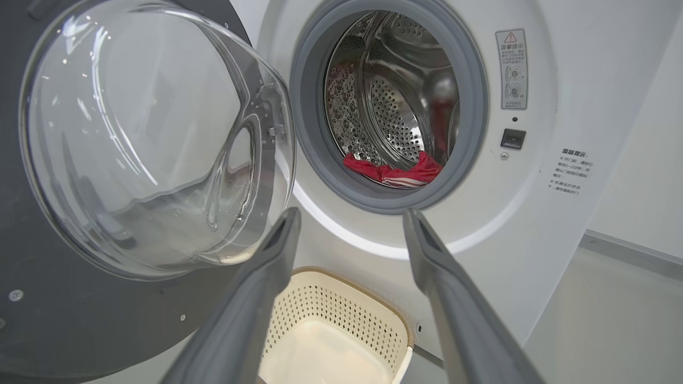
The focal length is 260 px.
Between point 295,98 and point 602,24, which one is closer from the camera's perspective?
point 602,24

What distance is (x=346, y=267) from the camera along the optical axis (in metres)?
0.53

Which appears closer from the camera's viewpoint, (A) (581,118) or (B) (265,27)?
(A) (581,118)

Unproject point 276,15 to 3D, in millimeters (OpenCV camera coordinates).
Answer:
(-95, -265, 396)

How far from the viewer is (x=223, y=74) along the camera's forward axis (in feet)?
0.80

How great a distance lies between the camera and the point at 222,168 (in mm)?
254

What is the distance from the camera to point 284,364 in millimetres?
499

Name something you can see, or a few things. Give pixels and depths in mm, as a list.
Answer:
- drum (390, 114): 721 mm

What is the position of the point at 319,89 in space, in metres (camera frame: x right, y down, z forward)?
(-0.036, -0.181, 0.472)

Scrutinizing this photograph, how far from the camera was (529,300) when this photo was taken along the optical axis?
1.066ft

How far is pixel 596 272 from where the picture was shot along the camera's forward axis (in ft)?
2.24

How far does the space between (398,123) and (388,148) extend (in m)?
0.07

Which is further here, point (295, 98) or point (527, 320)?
point (295, 98)

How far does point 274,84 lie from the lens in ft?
0.99

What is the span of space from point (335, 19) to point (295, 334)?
57.7 centimetres

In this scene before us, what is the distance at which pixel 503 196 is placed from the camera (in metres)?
0.31

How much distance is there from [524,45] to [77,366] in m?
0.46

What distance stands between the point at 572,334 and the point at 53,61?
86.5 centimetres
